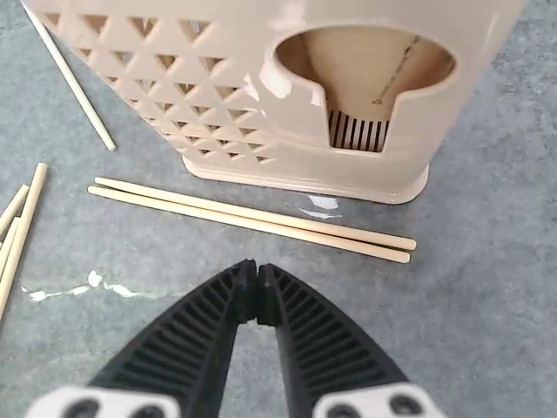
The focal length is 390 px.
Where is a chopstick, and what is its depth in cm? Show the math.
Pixel: (346, 232)
Edges: (95, 182), (415, 246)
Apparent size = sqrt((415 - 95)^2 + (246 - 182)^2) = 326 px
Physical size: about 19.3 cm
Distance = focal length * physical size / apparent size = 390 * 19.3 / 326 = 23.1 cm
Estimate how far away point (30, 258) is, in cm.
24.5
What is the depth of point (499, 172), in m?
0.210
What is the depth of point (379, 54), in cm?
11.3
